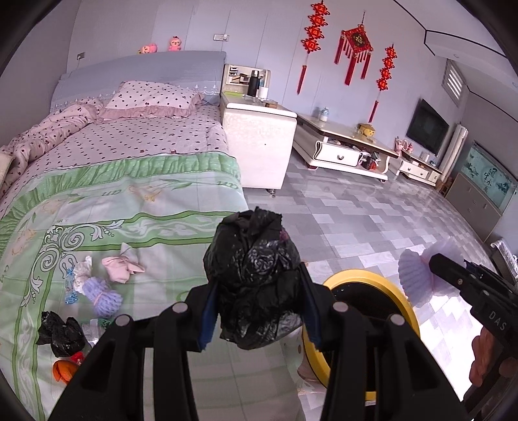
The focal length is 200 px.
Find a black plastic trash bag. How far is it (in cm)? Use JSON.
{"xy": [252, 259], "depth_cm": 9.3}
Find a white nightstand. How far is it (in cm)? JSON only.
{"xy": [259, 132], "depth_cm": 112.0}
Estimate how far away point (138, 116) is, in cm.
114.4
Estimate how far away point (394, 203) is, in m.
1.900
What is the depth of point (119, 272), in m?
0.270
